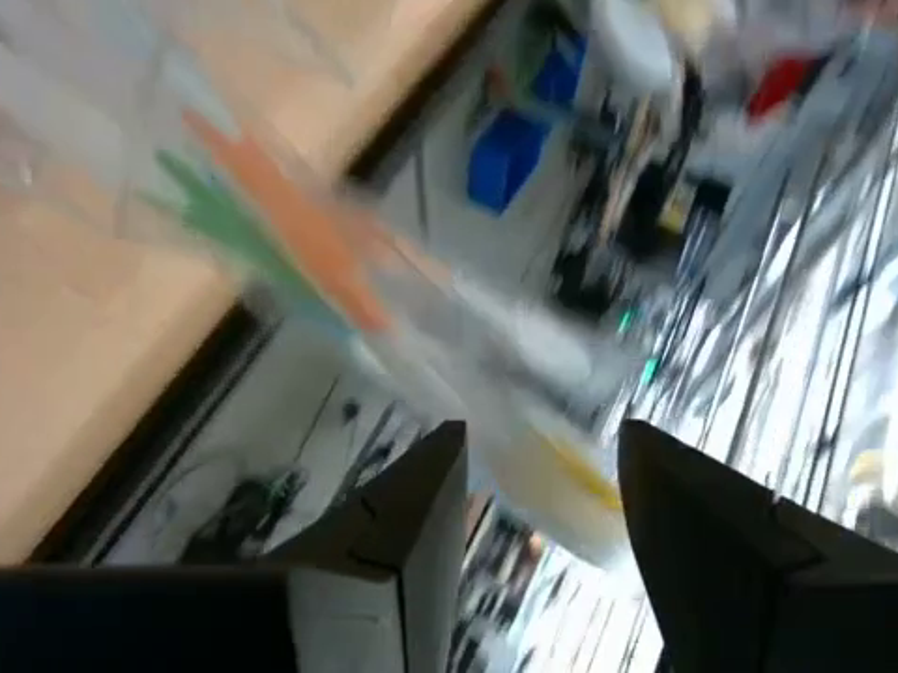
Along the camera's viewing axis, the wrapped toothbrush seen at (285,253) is 137 millimetres out.
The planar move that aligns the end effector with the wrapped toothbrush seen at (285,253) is 56 millimetres to the left and 26 millimetres up.
